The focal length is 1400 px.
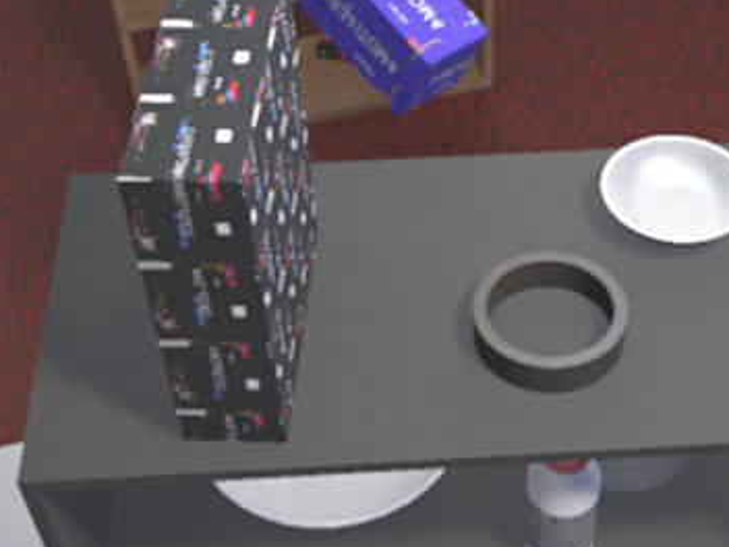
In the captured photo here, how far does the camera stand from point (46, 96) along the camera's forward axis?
8.939ft

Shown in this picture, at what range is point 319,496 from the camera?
96.5 cm

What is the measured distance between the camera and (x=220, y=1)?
738mm

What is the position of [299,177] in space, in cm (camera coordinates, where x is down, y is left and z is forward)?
(-5.5, 3.7, 81.7)

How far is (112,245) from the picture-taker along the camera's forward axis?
90.6 cm

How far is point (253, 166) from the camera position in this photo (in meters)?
0.670

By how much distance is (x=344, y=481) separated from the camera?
0.972 m

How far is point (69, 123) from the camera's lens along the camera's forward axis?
2.667m

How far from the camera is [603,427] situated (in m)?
0.784

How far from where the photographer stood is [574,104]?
2.631 m
